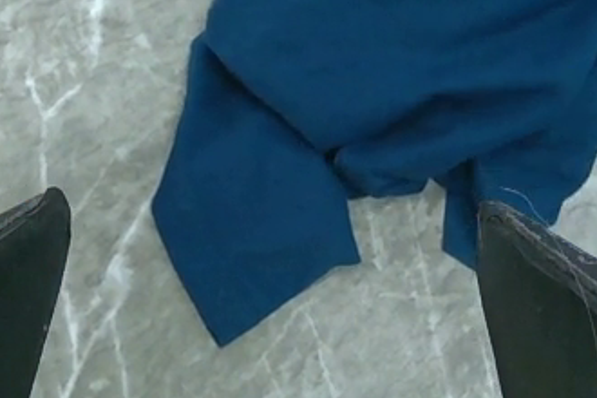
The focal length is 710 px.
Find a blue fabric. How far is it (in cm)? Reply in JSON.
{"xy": [386, 46], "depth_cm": 38.0}
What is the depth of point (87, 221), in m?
0.366
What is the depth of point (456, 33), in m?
0.392
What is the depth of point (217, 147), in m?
0.392
